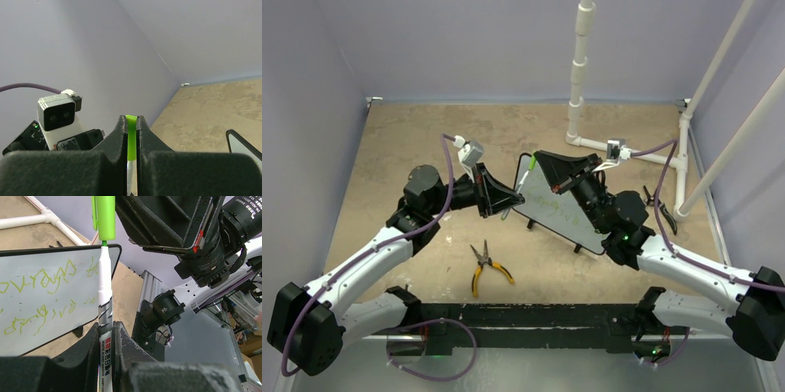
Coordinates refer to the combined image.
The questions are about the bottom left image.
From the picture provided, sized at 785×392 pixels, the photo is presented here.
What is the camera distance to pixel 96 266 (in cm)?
32.7

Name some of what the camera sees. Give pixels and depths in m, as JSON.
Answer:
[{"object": "marker", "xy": [105, 290], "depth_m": 0.116}]

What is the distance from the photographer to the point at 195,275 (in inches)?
11.39

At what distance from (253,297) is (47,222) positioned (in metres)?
1.392

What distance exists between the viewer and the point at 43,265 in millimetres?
234

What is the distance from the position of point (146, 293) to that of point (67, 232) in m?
0.372

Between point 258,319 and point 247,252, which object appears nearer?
point 247,252

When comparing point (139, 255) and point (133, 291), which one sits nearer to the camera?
point (133, 291)

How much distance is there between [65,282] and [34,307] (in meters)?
0.062

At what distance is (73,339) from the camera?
0.411 m

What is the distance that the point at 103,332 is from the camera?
0.113m

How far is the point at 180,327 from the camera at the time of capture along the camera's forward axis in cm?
70.8

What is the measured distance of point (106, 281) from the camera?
0.115 meters

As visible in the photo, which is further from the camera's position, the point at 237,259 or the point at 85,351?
the point at 237,259

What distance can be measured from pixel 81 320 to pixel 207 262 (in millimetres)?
290

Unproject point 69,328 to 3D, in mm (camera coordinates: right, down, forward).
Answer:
(-137, 76, 380)

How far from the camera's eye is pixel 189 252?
0.516ft

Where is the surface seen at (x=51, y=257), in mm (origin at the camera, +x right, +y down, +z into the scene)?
(-111, -51, 238)
